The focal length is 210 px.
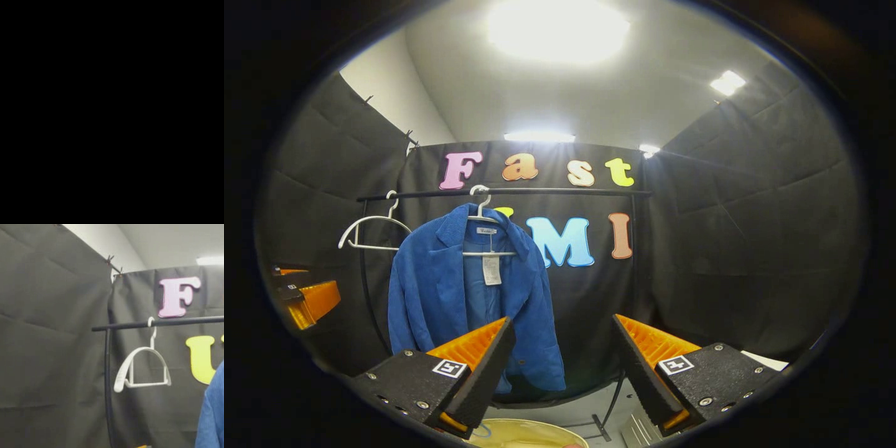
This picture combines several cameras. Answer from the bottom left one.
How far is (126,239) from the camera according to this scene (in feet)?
7.948

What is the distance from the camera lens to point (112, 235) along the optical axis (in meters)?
2.085

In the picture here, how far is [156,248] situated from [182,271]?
1.665 meters

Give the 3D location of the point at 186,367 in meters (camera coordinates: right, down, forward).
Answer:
(0.386, 0.190, 1.013)

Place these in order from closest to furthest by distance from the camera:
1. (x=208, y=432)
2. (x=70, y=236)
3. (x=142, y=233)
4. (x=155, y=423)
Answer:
(x=208, y=432), (x=155, y=423), (x=70, y=236), (x=142, y=233)

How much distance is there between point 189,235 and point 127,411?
248.3 centimetres

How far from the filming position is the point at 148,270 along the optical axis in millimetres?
1448

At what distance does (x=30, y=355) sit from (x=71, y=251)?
2.470 ft

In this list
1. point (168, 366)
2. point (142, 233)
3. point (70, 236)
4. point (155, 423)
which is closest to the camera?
point (155, 423)

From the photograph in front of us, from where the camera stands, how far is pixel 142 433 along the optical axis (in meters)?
0.947

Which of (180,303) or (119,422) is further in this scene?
(180,303)

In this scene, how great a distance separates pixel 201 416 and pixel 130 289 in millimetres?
1234

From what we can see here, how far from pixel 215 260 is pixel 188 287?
6.516ft

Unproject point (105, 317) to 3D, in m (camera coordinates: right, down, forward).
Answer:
(-0.047, -0.139, 1.382)

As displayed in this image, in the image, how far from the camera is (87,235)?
1.669m

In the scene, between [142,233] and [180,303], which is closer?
[180,303]

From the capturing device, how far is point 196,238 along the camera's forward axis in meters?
2.303

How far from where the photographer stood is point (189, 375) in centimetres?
96.4

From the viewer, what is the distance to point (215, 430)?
292 mm

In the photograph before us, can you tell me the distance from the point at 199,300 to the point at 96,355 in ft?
2.425

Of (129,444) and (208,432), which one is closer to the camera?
(208,432)

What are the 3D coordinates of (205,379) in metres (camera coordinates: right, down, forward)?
(0.460, 0.251, 0.930)

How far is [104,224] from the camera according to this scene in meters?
1.957
